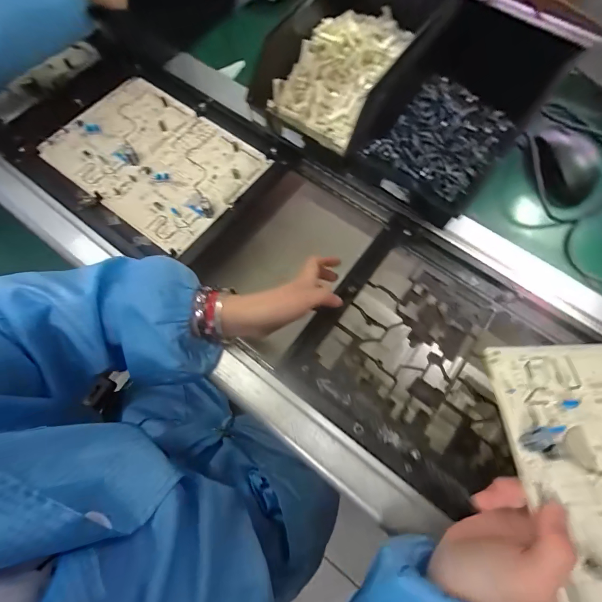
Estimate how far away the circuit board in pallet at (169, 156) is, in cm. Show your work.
Endpoints: (89, 107), (226, 211)
Physical size ≈ 24.7 cm
Size in the image = √((226 - 89)² + (211 - 107)²) = 172 px
Focal length ≈ 320 px
Distance from the camera = focal length × physical size / size in the image = 320 × 24.7 / 172 = 46.0 cm
